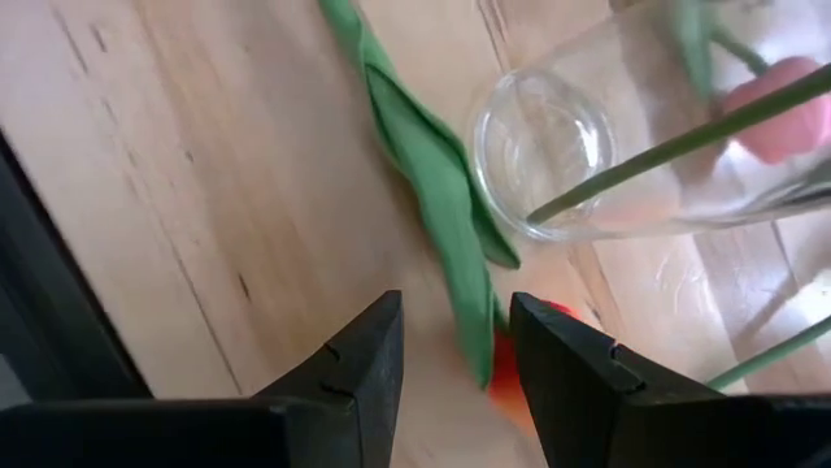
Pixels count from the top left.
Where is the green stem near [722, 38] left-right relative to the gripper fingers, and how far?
Approximately 11 cm right.
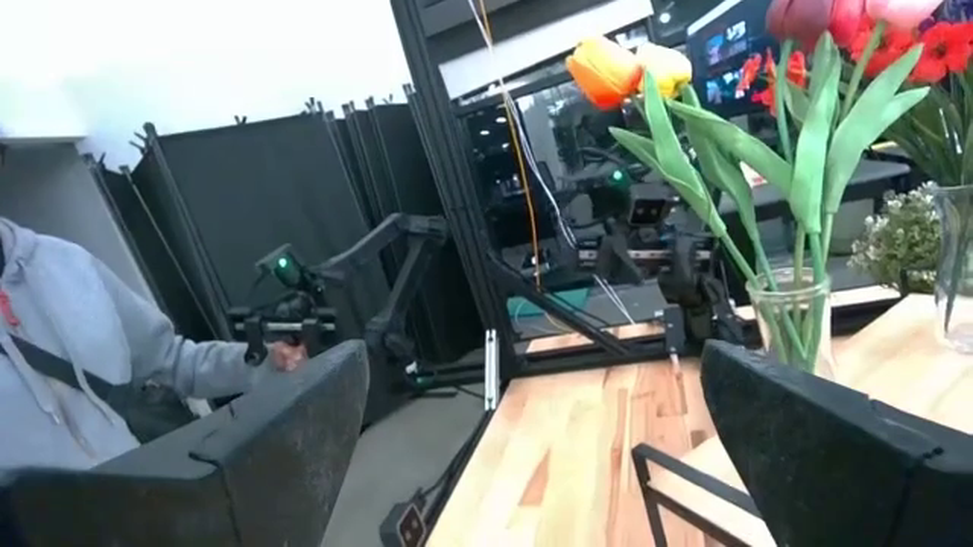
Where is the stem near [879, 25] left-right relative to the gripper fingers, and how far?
Approximately 20 cm right.
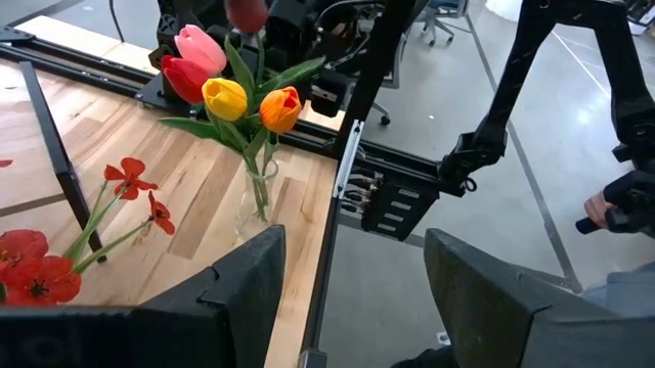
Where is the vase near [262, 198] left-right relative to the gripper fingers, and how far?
Approximately 11 cm left.
